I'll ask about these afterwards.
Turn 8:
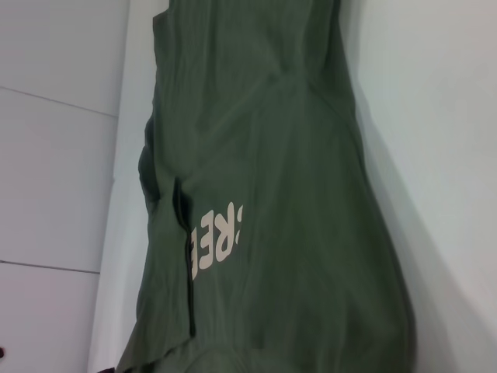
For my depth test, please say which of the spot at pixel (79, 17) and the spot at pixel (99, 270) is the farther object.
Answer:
spot at pixel (79, 17)
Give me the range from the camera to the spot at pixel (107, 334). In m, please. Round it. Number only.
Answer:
0.83
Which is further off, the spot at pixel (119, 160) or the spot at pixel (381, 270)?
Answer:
spot at pixel (119, 160)
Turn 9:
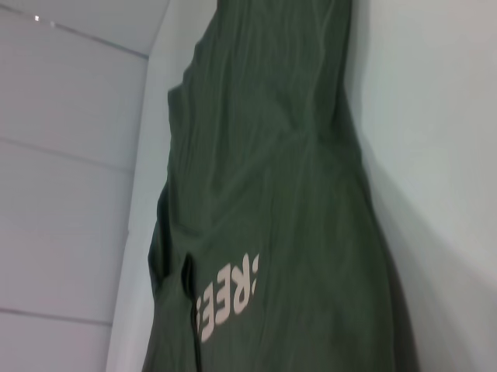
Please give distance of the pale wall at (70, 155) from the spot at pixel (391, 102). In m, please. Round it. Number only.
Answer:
1.05
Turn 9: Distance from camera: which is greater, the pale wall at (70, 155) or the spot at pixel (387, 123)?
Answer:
pale wall at (70, 155)
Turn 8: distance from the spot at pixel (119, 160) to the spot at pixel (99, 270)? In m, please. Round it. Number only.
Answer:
0.25
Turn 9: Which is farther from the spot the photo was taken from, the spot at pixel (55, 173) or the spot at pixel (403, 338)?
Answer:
spot at pixel (55, 173)
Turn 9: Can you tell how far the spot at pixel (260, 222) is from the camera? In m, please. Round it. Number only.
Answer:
0.42
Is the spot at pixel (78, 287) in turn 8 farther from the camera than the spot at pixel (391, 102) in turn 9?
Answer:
Yes
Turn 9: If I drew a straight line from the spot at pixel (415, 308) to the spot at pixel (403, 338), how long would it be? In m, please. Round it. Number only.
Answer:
0.02
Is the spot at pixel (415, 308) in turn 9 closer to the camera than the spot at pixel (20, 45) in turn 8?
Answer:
Yes
